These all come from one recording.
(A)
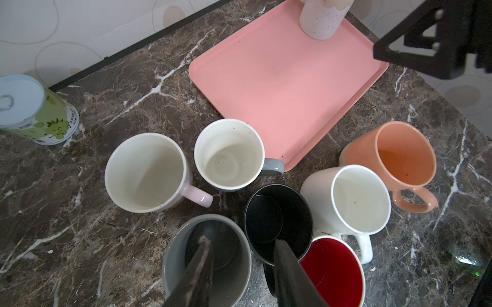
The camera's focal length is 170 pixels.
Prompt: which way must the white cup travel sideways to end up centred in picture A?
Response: Right

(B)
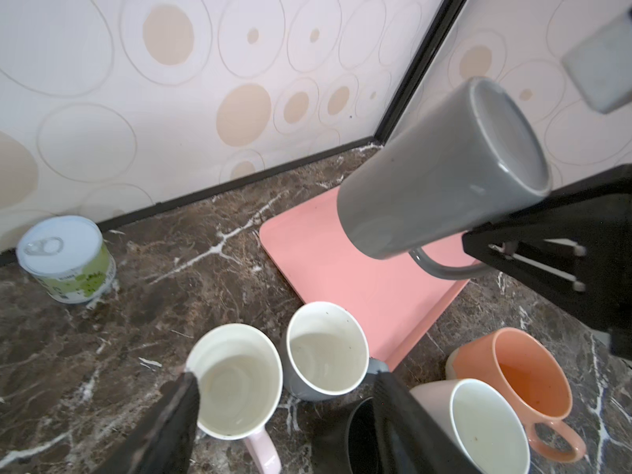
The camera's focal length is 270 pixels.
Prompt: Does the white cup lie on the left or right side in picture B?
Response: Right

